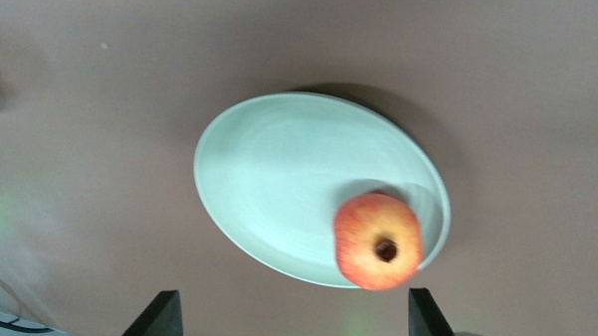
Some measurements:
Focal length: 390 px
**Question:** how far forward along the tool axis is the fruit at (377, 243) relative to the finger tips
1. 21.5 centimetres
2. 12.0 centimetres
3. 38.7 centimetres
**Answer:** 2.

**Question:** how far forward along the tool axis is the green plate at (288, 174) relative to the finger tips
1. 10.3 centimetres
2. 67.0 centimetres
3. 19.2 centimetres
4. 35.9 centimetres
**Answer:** 3.

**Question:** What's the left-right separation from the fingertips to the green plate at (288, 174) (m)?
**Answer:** Left 0.016 metres

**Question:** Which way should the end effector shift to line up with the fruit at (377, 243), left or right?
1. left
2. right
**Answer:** 2.

